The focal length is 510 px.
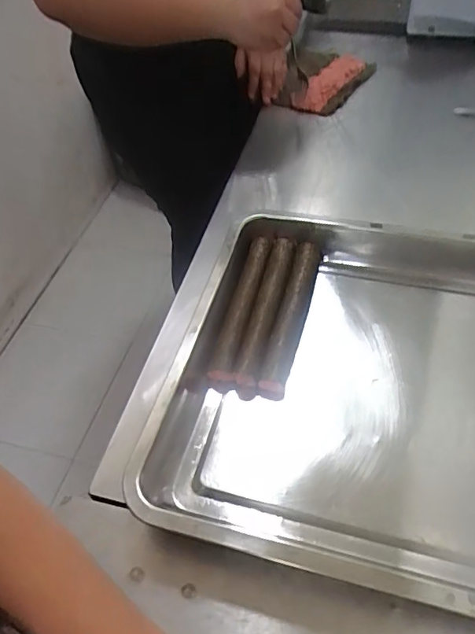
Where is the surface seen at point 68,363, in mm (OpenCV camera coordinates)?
(-544, 150, 1632)

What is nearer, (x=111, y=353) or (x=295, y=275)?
(x=295, y=275)

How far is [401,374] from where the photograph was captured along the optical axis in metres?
0.53

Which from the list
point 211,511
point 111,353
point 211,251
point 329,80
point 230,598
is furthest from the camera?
point 111,353

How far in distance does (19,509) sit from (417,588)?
274mm

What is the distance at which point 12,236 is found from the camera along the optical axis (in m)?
1.58

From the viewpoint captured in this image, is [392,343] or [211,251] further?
[211,251]

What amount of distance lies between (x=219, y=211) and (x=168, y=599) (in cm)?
47.5

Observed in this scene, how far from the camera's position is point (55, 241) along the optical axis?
1664 millimetres

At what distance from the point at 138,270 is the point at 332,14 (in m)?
1.00

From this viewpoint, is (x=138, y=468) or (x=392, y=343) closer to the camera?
(x=138, y=468)

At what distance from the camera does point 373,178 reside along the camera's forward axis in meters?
0.75

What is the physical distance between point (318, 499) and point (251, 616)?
0.348 feet

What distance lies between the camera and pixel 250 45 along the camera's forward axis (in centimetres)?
75.9

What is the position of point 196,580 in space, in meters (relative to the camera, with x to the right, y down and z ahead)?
(-0.034, 0.217, 0.418)

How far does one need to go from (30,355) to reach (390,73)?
4.262ft

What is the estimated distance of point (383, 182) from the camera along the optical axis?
753 millimetres

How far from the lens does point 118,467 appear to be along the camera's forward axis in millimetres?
483

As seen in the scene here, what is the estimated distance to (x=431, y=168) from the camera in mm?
774

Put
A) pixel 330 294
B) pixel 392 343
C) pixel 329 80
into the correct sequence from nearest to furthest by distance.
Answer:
1. pixel 392 343
2. pixel 330 294
3. pixel 329 80

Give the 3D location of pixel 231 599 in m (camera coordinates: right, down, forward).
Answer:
(-0.005, 0.225, 0.405)

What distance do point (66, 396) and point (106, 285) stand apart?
39.3 cm

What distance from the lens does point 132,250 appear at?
1.71 metres
